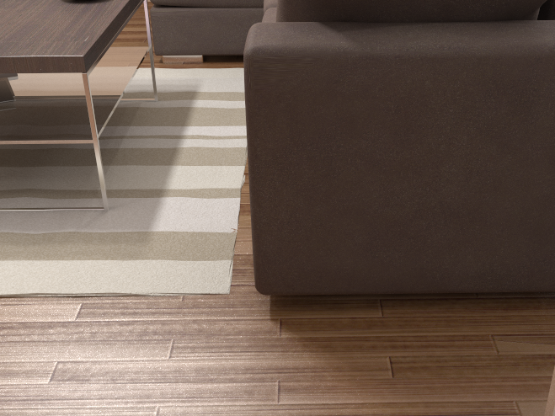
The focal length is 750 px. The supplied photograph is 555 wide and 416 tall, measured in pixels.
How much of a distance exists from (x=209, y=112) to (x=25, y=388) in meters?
1.87

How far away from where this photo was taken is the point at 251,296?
2.18m

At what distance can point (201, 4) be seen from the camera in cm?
398

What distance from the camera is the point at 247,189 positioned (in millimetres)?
2786

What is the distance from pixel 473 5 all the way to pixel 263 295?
38.6 inches

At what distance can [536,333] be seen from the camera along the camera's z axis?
198 cm

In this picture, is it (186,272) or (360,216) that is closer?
(360,216)

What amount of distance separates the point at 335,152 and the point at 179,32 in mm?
2424

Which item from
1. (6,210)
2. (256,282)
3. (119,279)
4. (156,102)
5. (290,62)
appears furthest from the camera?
(156,102)

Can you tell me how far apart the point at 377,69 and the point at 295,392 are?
801 mm

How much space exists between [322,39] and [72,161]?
5.10ft

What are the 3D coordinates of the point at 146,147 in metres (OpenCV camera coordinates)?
(-0.54, -0.25, 3.13)

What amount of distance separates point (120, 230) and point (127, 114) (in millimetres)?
1079

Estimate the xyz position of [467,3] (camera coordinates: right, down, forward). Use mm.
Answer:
(476, -510, 1869)

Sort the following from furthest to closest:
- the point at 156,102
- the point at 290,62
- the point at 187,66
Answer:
the point at 187,66
the point at 156,102
the point at 290,62

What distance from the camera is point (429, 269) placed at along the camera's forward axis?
2.01 metres

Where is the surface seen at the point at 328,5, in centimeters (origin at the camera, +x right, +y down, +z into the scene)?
(13, -51, 190)

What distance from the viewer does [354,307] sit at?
83.2 inches

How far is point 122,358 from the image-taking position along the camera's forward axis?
1950mm

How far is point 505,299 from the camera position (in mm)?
2128

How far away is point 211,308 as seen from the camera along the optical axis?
213 centimetres

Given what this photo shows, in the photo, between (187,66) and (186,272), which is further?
(187,66)

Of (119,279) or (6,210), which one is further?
(6,210)
